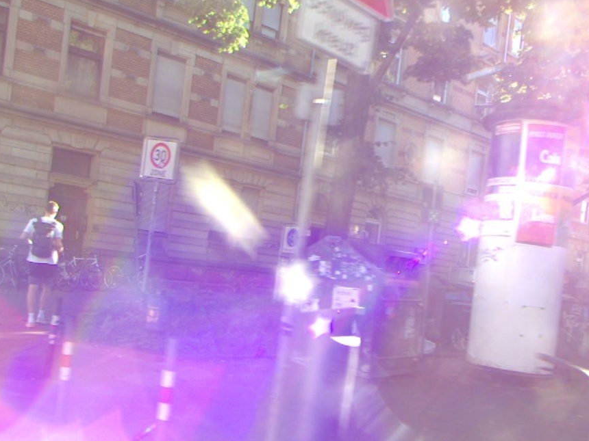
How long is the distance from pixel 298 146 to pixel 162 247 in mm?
6713

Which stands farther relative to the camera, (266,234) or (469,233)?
(469,233)

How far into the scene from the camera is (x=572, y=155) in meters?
9.76

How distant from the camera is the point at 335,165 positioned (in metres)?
12.0

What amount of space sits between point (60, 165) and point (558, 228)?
16.8 metres

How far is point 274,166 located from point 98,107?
680 cm

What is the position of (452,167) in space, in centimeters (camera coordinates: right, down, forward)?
(768, -245, 3242)

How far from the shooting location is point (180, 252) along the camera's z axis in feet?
78.7

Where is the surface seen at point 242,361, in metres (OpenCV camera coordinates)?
(-0.72, 1.95, 9.69)

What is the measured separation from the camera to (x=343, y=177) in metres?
11.7

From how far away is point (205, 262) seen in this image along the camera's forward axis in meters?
24.5

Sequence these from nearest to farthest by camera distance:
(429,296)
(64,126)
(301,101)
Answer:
(301,101) < (429,296) < (64,126)

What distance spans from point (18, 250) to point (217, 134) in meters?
7.59

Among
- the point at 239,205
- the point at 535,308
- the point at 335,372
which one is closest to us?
the point at 335,372

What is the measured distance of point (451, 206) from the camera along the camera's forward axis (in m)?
32.4

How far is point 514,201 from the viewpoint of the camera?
31.9 feet

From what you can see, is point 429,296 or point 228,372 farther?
point 429,296

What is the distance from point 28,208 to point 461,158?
19961 millimetres

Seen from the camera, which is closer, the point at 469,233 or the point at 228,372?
the point at 228,372

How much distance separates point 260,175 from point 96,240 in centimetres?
652

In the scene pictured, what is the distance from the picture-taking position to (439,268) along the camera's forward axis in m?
32.0

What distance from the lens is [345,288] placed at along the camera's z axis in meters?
8.95

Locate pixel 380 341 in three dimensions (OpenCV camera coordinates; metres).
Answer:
(1.12, 1.51, 8.61)
